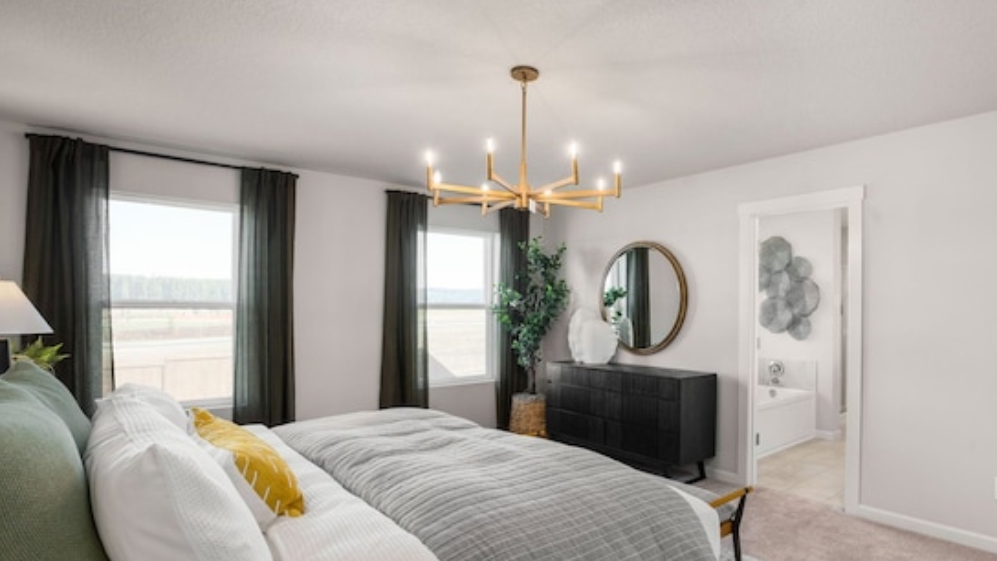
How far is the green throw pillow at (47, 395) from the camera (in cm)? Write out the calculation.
Opposite edges: (13, 362), (89, 436)
True size: about 31.8 cm
Apparent size = sqrt((89 - 13)^2 + (436 - 362)^2) = 106 px
Focal length: about 560 px
Depth = focal length * true size / apparent size = 560 * 31.8 / 106 = 168.0 cm
